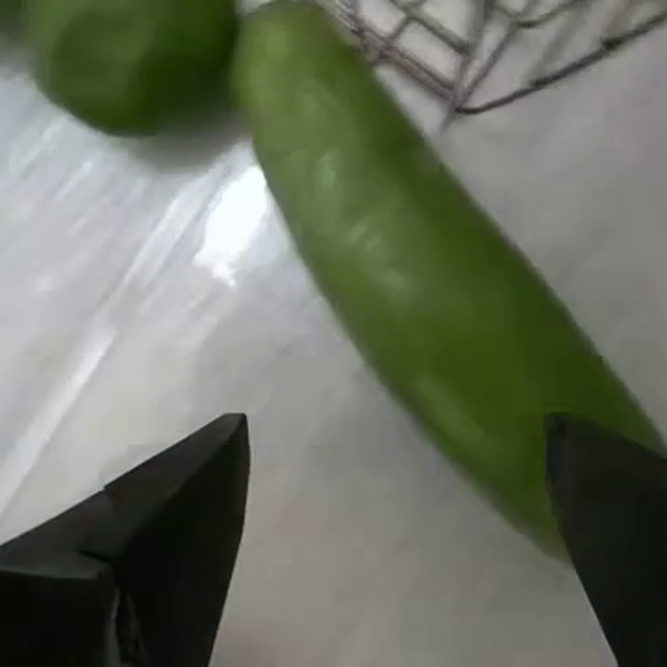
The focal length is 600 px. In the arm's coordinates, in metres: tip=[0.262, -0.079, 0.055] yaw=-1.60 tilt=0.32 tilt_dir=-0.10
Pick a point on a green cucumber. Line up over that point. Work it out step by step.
Green cucumber: at (469, 339)
Where the gripper would land: (371, 400)
Offset right in the image: about 0.017 m
Offset up in the image: about 0.019 m
Image right, in the arm's axes = (cos(yaw), sin(yaw)) = (cos(-1.60), sin(-1.60)) = (-0.029, -1.000)
Image up, in the arm's axes = (-sin(yaw), cos(yaw)) = (1.000, -0.029)
Move = offset right * image right + offset up * image up = 0.017 * (-0.029, -1.000) + 0.019 * (1.000, -0.029) = (0.019, -0.018) m
Goal = tip + move = (0.262, -0.079) + (0.019, -0.018) = (0.281, -0.097) m
Length of the move = sqrt(0.019^2 + (-0.018)^2) = 0.026 m
Already lined up (within 0.02 m)? 0.026 >= 0.02, so no
